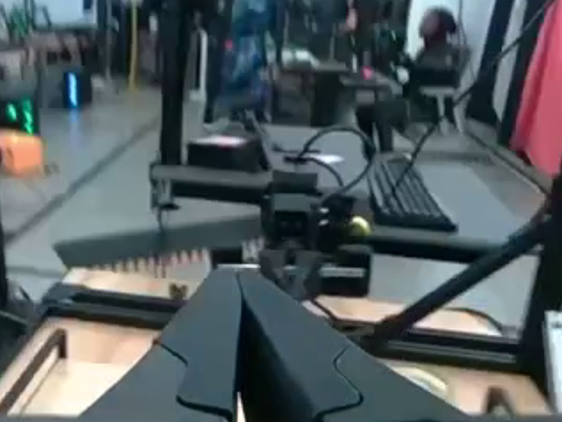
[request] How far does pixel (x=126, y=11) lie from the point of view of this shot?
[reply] Roughly 413.3 centimetres.
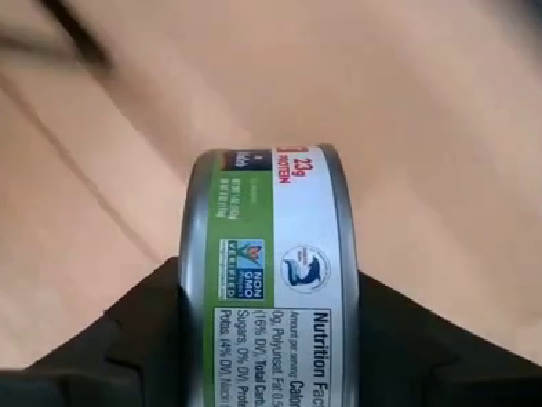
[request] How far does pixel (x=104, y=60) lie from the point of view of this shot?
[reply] Roughly 24.5 centimetres.
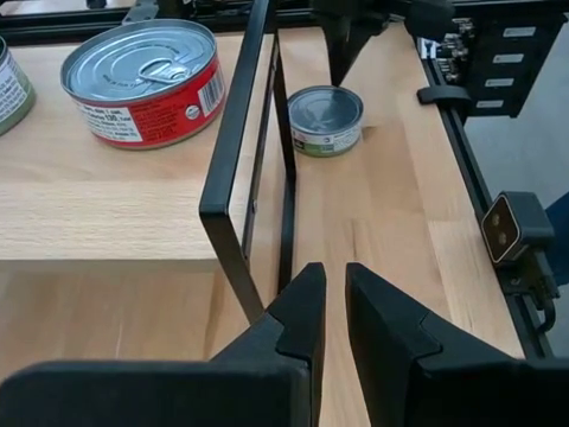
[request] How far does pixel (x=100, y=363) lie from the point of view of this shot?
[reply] Roughly 3.6 centimetres.
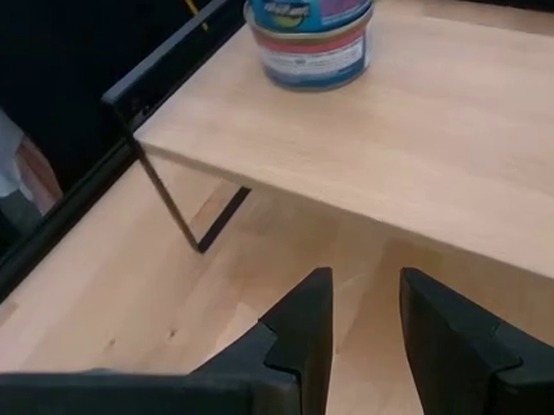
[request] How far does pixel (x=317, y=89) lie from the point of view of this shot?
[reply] Roughly 29.0 centimetres.
